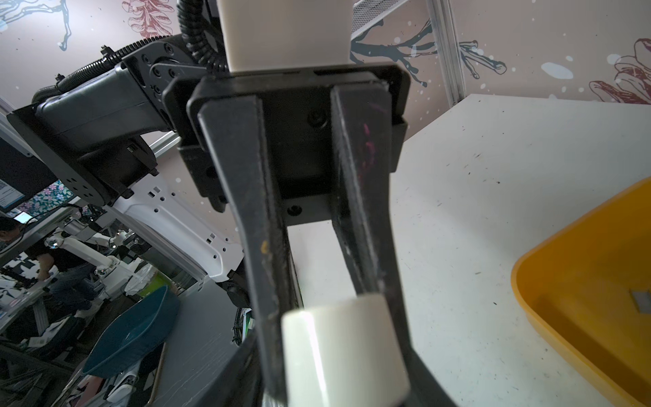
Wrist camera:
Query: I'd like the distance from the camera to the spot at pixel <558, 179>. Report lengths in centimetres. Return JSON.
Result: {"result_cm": 38.1}
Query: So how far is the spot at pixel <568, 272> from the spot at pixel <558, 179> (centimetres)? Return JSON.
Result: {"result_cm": 17.5}
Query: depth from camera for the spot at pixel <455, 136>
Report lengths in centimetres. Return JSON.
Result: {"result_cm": 60.3}
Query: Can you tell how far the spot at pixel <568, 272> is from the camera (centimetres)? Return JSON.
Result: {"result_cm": 28.4}
